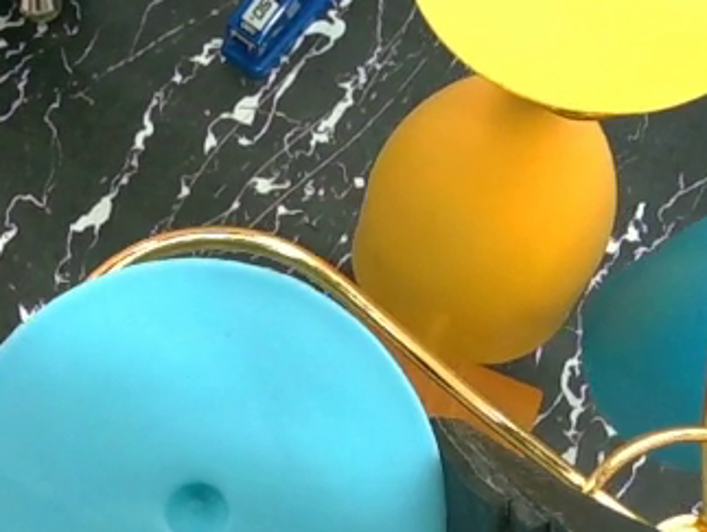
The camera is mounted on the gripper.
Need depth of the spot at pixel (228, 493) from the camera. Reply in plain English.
From the viewpoint of this photo, the spot at pixel (228, 493) is 12.2 centimeters away.
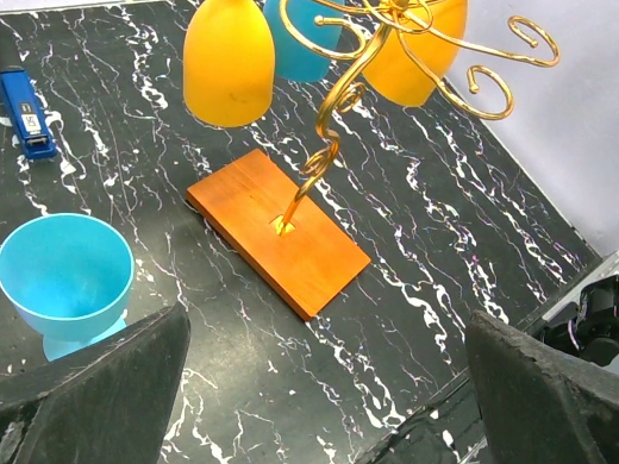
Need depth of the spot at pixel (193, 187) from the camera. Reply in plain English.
From the viewpoint of this photo, the spot at pixel (193, 187) is 56.0 centimeters away.
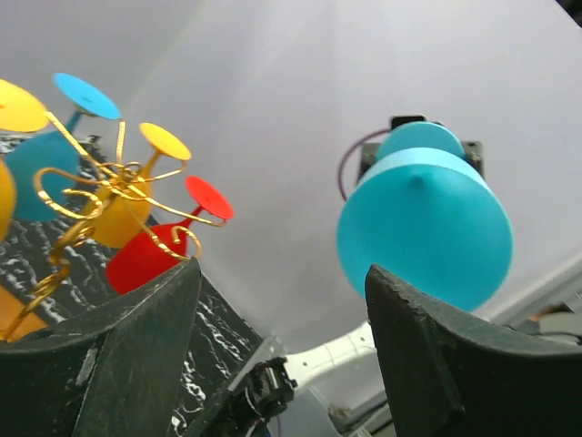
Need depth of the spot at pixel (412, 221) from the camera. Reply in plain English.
From the viewpoint of this photo, the spot at pixel (412, 221) is 16.8 centimeters away.
